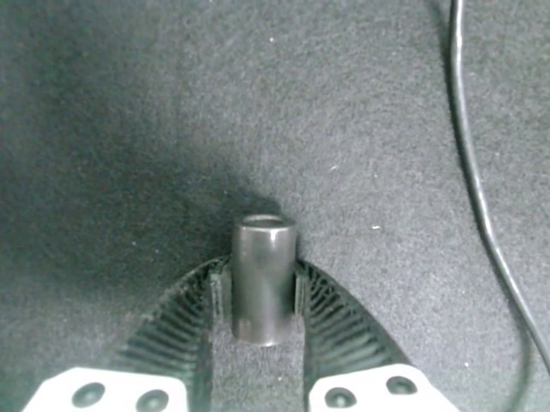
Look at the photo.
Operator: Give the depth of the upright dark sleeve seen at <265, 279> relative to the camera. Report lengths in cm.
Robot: Approximately 10.8 cm.
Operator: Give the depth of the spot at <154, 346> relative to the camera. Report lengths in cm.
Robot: Approximately 8.4 cm.
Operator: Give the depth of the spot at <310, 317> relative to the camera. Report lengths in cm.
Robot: Approximately 9.6 cm.
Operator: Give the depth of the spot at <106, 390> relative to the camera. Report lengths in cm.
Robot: Approximately 7.1 cm.
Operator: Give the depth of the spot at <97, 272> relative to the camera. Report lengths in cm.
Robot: Approximately 12.4 cm.
